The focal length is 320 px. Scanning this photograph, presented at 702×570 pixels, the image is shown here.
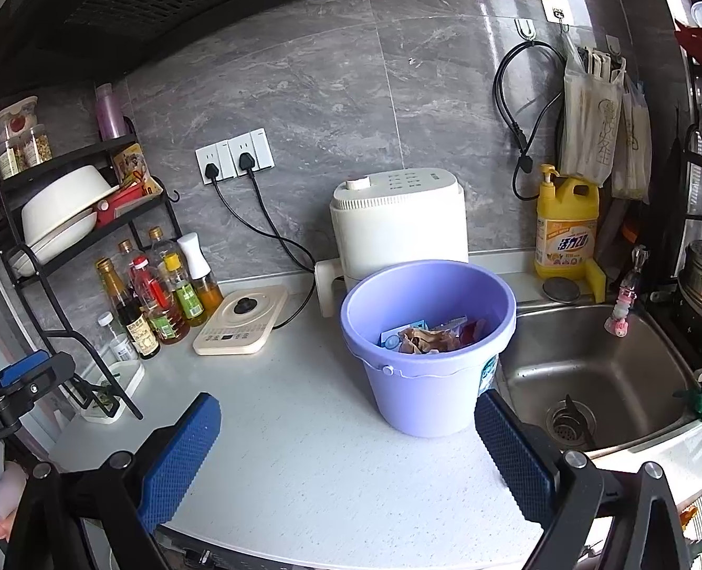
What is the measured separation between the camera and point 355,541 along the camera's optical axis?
265 mm

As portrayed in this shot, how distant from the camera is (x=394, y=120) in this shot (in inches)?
22.10

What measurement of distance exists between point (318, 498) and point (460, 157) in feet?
2.043

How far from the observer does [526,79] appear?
0.468m

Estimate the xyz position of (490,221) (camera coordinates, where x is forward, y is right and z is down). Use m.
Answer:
(0.635, 0.298, -0.138)

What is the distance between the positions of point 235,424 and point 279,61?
66.6 centimetres

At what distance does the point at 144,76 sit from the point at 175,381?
707mm

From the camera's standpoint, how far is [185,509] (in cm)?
31.0

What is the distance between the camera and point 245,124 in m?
0.589

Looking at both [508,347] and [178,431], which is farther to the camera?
[508,347]

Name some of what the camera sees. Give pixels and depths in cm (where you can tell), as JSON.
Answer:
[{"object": "cream air fryer", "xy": [398, 224], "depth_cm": 42.2}, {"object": "steel sink", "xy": [597, 381], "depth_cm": 51.5}, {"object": "white counter", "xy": [304, 444], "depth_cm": 39.5}, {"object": "small induction cooker", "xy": [240, 326], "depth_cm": 63.6}, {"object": "lilac plastic bucket", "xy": [427, 350]}]

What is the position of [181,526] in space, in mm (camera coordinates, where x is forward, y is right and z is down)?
(286, -219, 310)

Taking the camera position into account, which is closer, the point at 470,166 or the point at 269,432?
the point at 269,432

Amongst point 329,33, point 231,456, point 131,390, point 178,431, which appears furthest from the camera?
point 131,390

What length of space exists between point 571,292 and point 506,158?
0.978 ft

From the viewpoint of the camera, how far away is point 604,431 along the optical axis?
0.421 m

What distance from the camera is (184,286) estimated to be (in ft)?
2.249

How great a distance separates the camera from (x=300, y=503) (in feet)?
1.039
